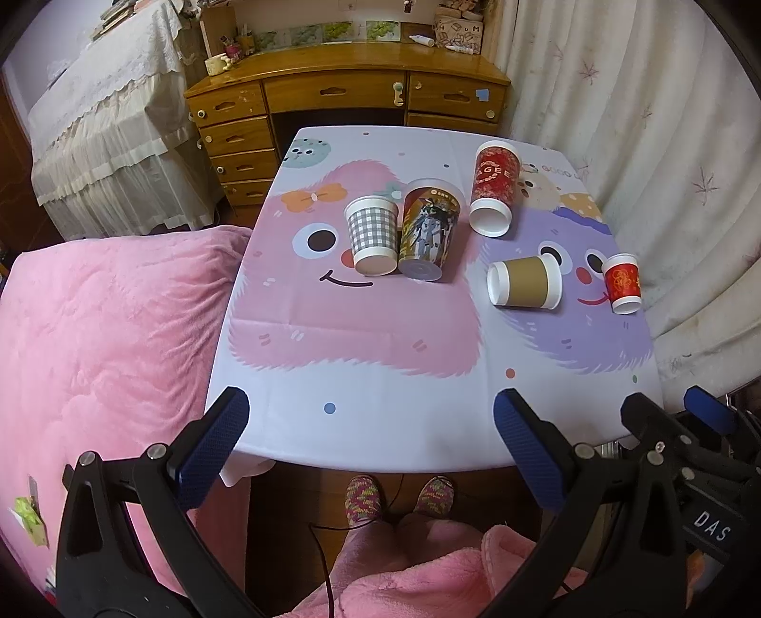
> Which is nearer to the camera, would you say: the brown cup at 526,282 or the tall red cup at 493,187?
brown cup
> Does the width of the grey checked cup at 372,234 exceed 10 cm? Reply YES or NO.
NO.
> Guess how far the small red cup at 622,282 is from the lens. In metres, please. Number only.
0.324
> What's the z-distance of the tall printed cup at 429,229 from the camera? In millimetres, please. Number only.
342
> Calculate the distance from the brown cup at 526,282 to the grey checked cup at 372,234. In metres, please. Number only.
0.196
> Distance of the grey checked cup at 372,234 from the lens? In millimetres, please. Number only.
350
